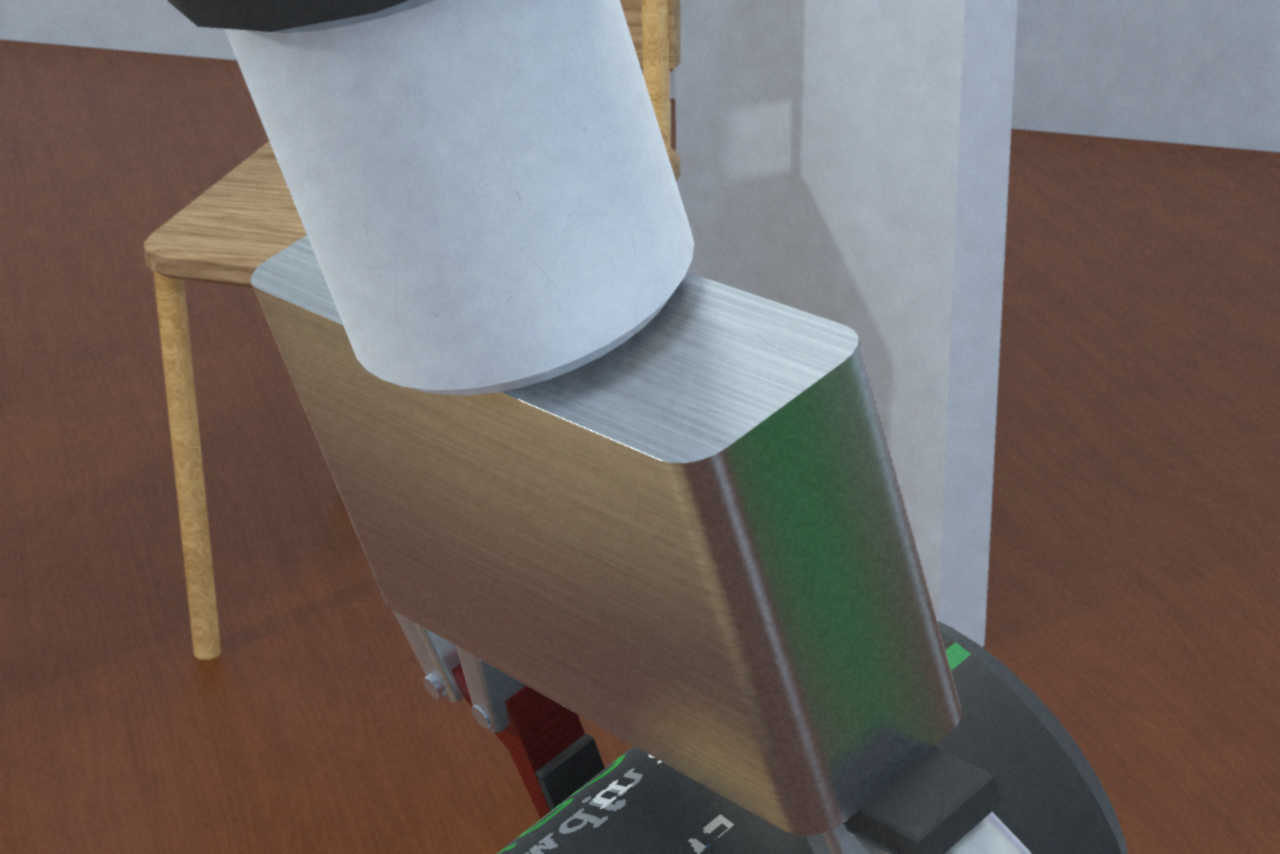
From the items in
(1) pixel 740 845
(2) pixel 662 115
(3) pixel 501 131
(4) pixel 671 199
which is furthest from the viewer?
(2) pixel 662 115

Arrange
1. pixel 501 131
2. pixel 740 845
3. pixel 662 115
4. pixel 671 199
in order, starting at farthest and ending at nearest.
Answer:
pixel 662 115 → pixel 740 845 → pixel 671 199 → pixel 501 131

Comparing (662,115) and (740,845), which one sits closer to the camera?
(740,845)

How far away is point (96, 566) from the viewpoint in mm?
2863

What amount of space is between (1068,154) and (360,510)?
3668 mm

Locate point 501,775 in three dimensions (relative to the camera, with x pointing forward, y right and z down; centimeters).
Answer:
(248.2, -13.3, 33.5)

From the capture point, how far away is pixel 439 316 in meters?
0.341

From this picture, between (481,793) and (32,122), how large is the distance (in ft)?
6.898

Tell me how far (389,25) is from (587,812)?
15.2 cm

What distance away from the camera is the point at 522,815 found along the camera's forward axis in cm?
242.1

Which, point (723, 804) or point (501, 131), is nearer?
point (501, 131)

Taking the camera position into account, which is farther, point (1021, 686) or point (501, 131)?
point (1021, 686)

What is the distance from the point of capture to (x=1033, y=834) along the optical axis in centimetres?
41.5

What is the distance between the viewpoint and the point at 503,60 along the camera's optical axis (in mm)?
324

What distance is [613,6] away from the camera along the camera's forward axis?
1.114ft

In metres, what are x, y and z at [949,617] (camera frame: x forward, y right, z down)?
(2.647, 0.317, 0.195)

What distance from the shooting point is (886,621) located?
35.0cm

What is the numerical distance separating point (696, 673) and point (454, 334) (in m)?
0.057

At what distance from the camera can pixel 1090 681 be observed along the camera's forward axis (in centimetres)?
261.9

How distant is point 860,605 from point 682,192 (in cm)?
293.6

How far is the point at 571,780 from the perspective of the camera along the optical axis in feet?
1.494

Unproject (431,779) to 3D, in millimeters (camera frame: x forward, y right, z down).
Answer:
(2477, -200, 338)
